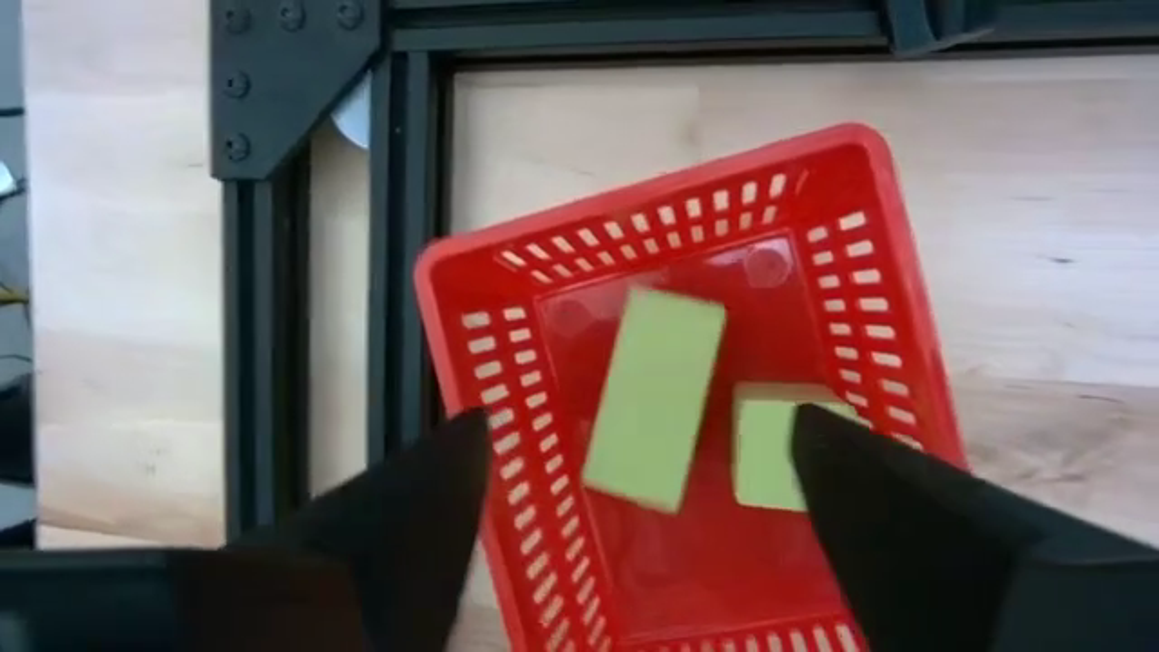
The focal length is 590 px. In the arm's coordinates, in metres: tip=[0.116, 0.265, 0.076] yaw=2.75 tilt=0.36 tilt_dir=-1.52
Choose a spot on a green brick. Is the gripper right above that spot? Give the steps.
Green brick: at (652, 399)
Going straight down, the gripper lands at: (654, 393)
Error right in the image ~ -0.001 m
Error up in the image ~ -0.001 m
Image right, in the arm's axes = (cos(yaw), sin(yaw)) = (cos(2.75), sin(2.75)) = (-0.924, 0.382)
Image up, in the arm's axes = (-sin(yaw), cos(yaw)) = (-0.382, -0.924)
Move = error right * image right + error up * image up = -0.001 * (-0.924, 0.382) + (-0.001) * (-0.382, -0.924) = (0.001, 0.001) m
New position = tip + move = (0.116, 0.265) + (0.001, 0.001) = (0.117, 0.266) m
Distance to move = sqrt(0.001**2 + 0.001**2) = 0.001 m
Lined up (within 0.02 m)? 0.001 < 0.02, so yes
